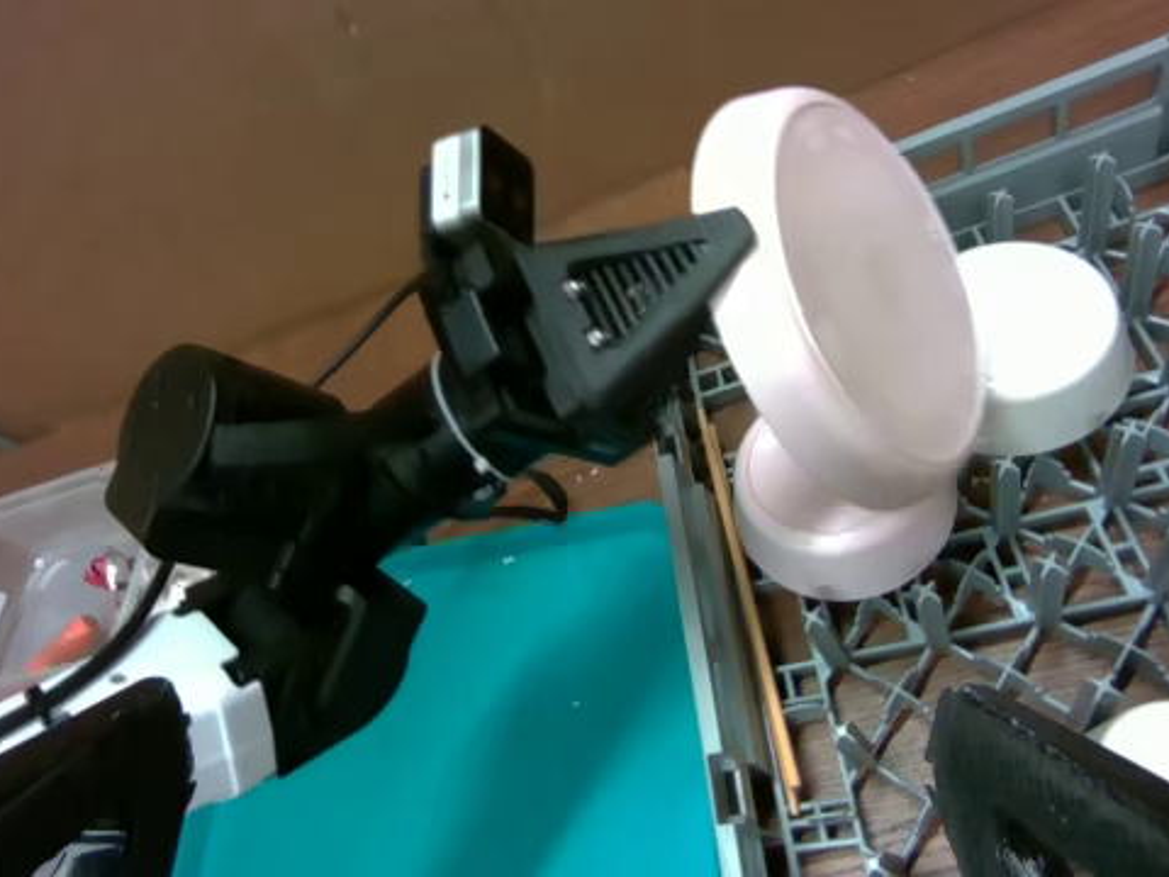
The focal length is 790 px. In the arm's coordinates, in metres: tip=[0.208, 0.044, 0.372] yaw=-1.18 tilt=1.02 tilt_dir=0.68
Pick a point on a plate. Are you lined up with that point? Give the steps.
Plate: pixel (848, 271)
Spot straight below the gripper: (881, 852)
Offset right in the image ≈ 0.044 m (measured in the arm's xy plane; from this camera angle, the point appears left of the landing spot)
Offset up in the image ≈ 0.182 m
Image right, in the arm's axes = (cos(yaw), sin(yaw)) = (cos(-1.18), sin(-1.18)) = (0.381, -0.925)
Image up, in the arm's axes = (-sin(yaw), cos(yaw)) = (0.925, 0.381)
Move = offset right * image right + offset up * image up = 0.044 * (0.381, -0.925) + 0.182 * (0.925, 0.381) = (0.185, 0.029) m
New position = tip + move = (0.208, 0.044) + (0.185, 0.029) = (0.393, 0.073) m
Distance to move = sqrt(0.185^2 + 0.029^2) = 0.187 m
Lined up (within 0.02 m)? 0.187 >= 0.02, so no
